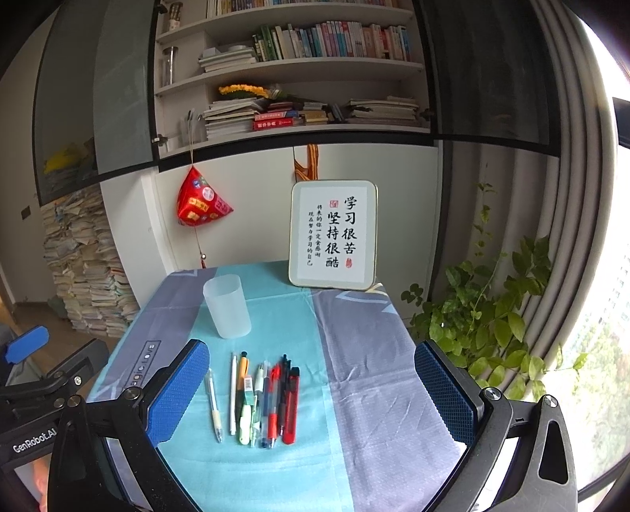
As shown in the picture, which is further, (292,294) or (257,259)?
(257,259)

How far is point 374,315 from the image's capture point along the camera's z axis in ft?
1.46

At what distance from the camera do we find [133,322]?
0.44 m

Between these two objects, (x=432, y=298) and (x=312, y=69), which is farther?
(x=432, y=298)

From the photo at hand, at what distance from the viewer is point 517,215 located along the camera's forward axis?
1.648ft

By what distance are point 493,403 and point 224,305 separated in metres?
0.39

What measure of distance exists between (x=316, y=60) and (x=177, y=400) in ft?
3.08

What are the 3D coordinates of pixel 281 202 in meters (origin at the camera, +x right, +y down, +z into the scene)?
(-0.115, -0.184, 0.820)

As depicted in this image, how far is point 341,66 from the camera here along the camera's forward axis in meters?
0.71

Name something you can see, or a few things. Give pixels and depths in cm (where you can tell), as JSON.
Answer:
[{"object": "small eraser", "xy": [248, 386], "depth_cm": 28.7}, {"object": "frosted plastic cup", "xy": [227, 307], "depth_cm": 38.1}, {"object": "table", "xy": [374, 376], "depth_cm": 31.5}, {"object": "framed calligraphy sign", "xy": [333, 235], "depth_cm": 53.3}, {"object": "leafy plant", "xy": [485, 316], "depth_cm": 50.9}, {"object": "clear pen", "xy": [214, 404]}]

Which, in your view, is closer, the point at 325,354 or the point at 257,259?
the point at 325,354

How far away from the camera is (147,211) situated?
724 millimetres

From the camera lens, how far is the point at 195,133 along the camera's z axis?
28.94 inches

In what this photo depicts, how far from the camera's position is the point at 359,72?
78.2 cm

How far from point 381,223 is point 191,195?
2.164ft

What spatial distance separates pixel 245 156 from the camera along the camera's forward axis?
74.4 cm

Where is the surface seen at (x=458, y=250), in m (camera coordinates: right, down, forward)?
(0.552, -0.028, 0.828)

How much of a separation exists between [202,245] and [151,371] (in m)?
0.61
